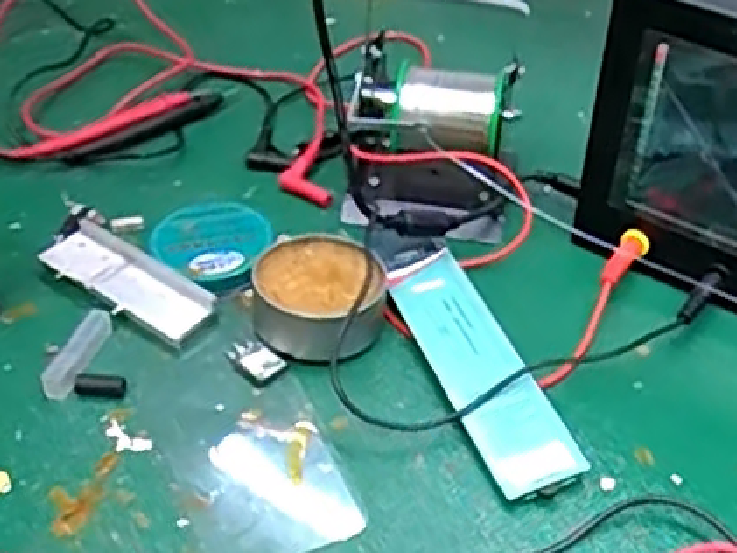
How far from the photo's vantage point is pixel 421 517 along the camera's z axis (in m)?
0.417

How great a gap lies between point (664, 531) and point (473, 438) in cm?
8.7

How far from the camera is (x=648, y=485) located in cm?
42.8

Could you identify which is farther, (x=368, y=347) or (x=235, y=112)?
(x=235, y=112)

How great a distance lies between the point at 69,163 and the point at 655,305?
1.119 feet

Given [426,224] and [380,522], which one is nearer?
[380,522]

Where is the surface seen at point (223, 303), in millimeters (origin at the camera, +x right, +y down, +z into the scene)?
(-72, 13, 503)

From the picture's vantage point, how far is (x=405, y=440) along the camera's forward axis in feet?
1.466

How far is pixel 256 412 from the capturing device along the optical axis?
18.02 inches

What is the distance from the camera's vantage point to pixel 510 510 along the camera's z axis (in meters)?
0.419

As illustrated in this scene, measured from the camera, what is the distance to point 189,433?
1.473 feet

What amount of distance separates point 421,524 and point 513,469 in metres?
0.046

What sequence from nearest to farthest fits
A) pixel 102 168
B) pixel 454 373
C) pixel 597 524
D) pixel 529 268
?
pixel 597 524 → pixel 454 373 → pixel 529 268 → pixel 102 168

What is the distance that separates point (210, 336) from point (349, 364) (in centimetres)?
7.1

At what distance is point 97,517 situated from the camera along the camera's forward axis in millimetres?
415

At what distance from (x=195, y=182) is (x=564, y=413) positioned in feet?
0.856

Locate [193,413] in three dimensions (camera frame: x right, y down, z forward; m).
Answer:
(-0.078, 0.062, 0.457)

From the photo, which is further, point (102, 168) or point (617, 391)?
point (102, 168)

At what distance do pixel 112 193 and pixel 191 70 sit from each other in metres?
0.116

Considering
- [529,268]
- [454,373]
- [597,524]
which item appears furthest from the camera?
[529,268]

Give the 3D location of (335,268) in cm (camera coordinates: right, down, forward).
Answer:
(-1.6, -0.4, 49.5)

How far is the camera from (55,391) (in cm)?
45.7

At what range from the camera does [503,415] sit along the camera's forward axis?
0.445 m
